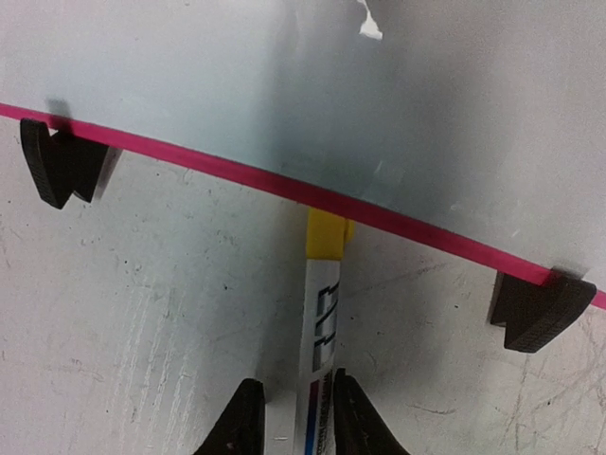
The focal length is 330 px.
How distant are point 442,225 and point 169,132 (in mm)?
71

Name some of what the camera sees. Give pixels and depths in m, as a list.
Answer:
- white marker [322, 322]: 0.093 m

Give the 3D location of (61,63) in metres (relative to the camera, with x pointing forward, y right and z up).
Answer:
(0.069, -0.067, 0.047)

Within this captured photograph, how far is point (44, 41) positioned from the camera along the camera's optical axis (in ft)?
0.210

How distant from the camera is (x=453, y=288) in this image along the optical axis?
9.9 centimetres

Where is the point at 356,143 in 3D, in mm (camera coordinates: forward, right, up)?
(66, 13, 18)

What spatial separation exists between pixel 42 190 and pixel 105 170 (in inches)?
1.20

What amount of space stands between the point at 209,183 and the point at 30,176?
9.4 centimetres

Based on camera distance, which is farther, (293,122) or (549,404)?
(549,404)

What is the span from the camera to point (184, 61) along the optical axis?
0.062 m

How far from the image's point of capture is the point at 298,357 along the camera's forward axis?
9.9cm

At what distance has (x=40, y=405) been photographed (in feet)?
0.334

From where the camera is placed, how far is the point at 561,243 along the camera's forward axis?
63mm

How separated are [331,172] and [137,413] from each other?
0.110 metres

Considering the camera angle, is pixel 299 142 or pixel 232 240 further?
pixel 232 240

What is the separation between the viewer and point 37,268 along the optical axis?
11.0 cm

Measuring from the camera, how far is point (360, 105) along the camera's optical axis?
0.198 feet

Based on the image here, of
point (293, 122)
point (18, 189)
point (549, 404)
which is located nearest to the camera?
point (293, 122)
